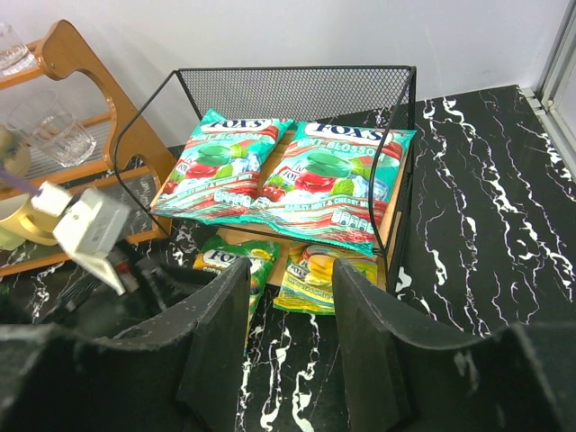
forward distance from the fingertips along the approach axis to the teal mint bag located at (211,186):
187 mm.
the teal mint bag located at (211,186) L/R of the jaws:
Left.
